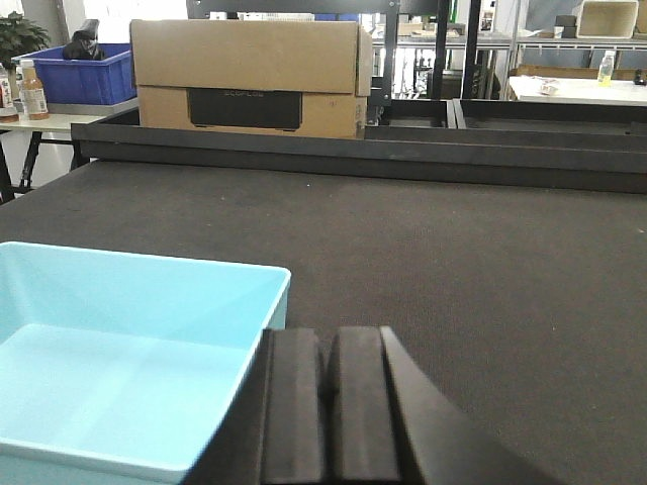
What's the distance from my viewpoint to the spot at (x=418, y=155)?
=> about 978 mm
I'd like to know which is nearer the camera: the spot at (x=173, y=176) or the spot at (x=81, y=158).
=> the spot at (x=173, y=176)
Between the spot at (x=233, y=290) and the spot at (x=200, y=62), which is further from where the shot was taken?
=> the spot at (x=200, y=62)
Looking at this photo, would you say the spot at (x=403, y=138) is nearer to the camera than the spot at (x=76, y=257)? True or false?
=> false
